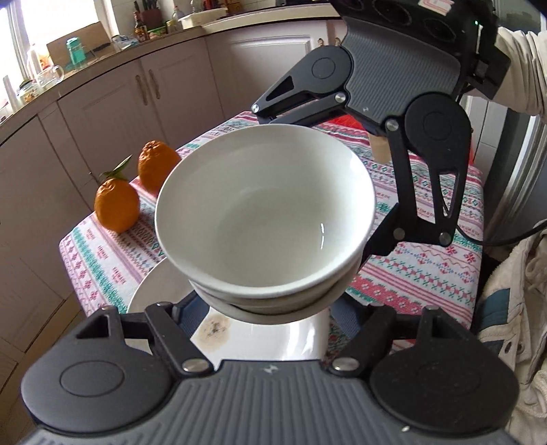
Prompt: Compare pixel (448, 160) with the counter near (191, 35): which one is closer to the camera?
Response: Pixel (448, 160) is nearer the lens.

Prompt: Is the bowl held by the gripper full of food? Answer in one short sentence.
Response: No, the bowl is empty.

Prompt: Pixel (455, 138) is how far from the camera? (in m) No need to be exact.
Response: About 0.11 meters from the camera.

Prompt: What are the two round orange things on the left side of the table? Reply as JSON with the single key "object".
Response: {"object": "orange fruits, probably oranges or mandarins"}

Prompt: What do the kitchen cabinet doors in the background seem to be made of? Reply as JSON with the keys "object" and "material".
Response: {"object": "cabinet doors", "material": "painted wood or a wood-like board"}

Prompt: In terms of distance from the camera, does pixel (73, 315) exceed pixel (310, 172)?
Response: yes

